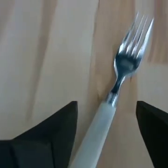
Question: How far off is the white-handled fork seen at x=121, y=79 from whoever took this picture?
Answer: 13cm.

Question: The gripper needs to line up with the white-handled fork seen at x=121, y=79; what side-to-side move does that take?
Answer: 1cm right.

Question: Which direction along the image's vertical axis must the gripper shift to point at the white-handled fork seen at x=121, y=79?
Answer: Up.

